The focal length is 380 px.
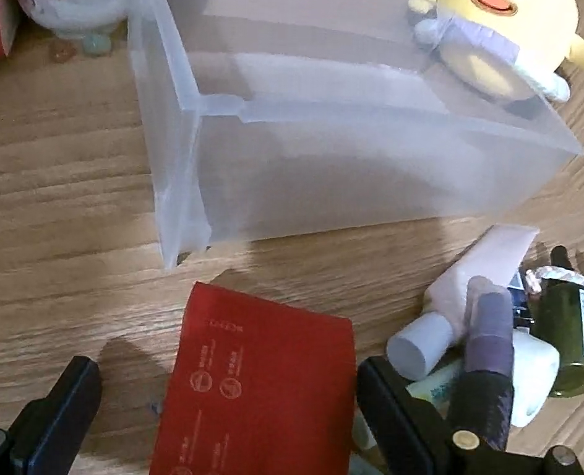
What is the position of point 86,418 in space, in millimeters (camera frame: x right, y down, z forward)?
(-53, 48, 81)

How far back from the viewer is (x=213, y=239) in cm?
14.8

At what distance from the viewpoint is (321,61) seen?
0.271m

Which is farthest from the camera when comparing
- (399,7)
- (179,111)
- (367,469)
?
(399,7)

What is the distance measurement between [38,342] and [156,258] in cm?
5.7

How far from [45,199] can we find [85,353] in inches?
2.87

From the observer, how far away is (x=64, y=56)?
19.3 centimetres

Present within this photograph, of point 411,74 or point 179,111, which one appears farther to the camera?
point 411,74

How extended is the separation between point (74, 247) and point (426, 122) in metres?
0.139

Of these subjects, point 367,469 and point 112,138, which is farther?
point 112,138

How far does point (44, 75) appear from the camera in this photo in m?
0.181

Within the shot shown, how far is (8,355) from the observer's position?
4.00 inches

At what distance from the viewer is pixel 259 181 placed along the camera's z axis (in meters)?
0.120

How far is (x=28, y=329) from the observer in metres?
0.109

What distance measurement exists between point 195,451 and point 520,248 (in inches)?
7.84

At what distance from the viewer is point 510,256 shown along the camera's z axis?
7.42 inches

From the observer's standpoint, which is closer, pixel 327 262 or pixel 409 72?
pixel 327 262

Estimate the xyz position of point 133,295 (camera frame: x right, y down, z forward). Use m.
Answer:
(-0.059, 0.021, 0.132)

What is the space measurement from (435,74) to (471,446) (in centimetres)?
32.0

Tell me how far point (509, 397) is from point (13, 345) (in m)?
0.179

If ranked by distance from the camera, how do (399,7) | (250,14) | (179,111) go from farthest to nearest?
(399,7) > (250,14) > (179,111)

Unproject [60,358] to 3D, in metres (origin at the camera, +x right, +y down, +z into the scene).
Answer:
(-0.079, 0.042, 0.109)

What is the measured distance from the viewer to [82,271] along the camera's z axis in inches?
5.07
